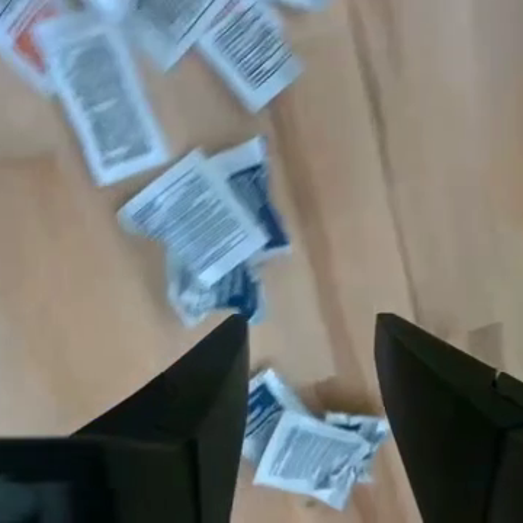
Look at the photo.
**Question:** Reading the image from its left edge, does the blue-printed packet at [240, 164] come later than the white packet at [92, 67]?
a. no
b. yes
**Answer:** b. yes

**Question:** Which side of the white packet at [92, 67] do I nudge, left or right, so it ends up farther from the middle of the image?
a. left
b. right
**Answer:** b. right

